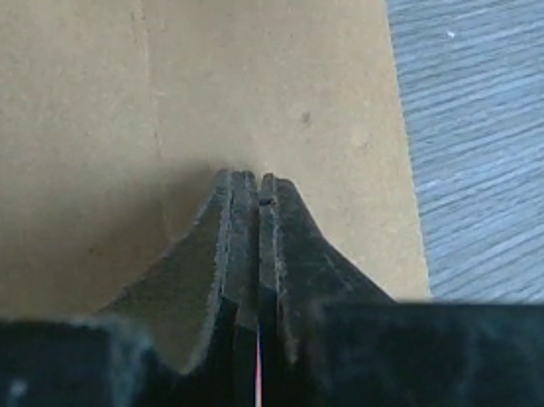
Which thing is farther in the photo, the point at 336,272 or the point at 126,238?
the point at 126,238

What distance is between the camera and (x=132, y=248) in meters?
0.14

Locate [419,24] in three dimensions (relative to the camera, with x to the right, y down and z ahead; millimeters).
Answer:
(35, -43, 182)

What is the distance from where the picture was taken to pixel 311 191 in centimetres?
16.4

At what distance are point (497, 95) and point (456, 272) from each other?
46 mm

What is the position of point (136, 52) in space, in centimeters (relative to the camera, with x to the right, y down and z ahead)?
(-2.6, -2.9, 14.6)

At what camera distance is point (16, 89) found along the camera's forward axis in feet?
0.44

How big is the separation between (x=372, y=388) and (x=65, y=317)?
0.369ft

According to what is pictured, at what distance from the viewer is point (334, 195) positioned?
16.7cm

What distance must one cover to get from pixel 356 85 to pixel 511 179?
0.167ft

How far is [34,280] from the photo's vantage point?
13.6 centimetres

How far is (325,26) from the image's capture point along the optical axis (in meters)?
0.17

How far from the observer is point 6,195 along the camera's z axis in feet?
0.44

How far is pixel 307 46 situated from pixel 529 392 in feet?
0.45

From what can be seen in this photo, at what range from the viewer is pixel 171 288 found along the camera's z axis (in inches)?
3.65

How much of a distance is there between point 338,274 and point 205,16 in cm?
7.6

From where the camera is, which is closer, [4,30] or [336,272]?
[336,272]

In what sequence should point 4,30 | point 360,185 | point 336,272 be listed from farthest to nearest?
point 360,185, point 4,30, point 336,272

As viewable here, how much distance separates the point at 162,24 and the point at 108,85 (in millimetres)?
17

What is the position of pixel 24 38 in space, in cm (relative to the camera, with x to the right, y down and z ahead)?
(-4.4, -3.0, 13.6)

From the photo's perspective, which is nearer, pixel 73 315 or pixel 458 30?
pixel 73 315

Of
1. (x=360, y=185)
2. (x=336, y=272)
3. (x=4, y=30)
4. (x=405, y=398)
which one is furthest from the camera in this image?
(x=360, y=185)

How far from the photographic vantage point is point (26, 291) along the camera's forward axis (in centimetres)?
13.5
